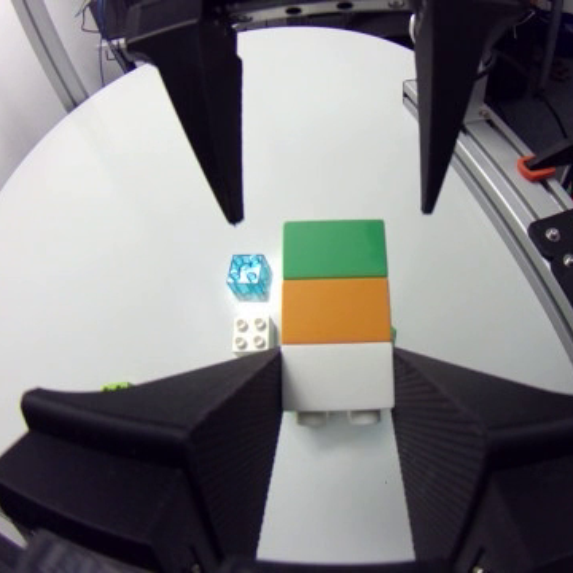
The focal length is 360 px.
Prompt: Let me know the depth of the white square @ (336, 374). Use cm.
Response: 9.6

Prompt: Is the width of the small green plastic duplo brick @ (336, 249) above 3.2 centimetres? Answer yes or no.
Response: no

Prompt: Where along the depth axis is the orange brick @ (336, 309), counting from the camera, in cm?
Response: 10.2

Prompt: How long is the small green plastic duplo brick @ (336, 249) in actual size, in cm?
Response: 3.0

